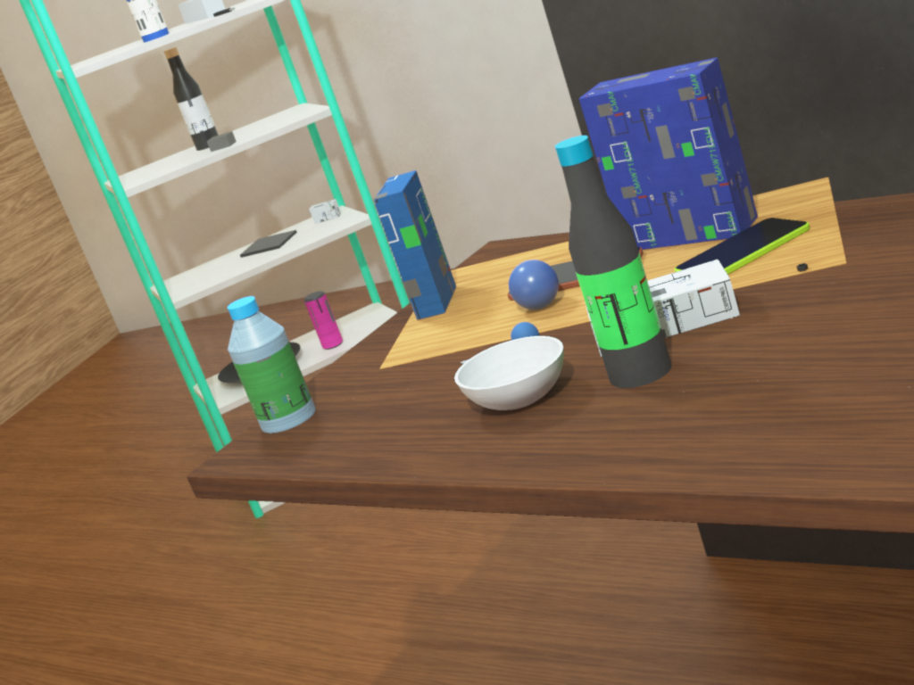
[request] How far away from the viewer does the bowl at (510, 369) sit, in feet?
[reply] 4.2 feet
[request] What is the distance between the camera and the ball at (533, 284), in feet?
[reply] 4.7 feet
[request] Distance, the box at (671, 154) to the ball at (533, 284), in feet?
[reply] 0.7 feet
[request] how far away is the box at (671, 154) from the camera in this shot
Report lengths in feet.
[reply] 4.8 feet
